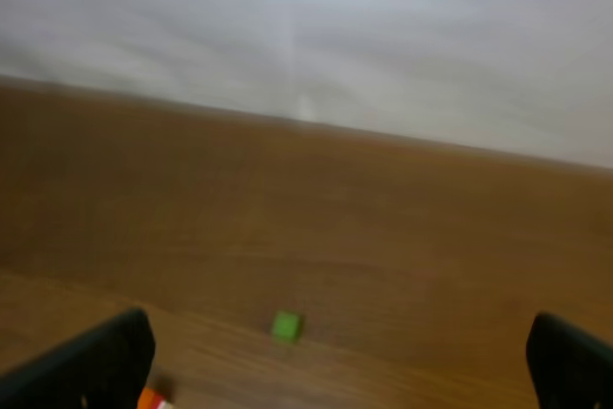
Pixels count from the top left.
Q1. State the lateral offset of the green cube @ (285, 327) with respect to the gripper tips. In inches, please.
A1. 2.6 in left

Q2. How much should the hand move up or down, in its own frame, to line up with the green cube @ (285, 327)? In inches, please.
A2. 10.4 in down

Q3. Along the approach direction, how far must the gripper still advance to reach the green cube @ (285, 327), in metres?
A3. about 0.263 m

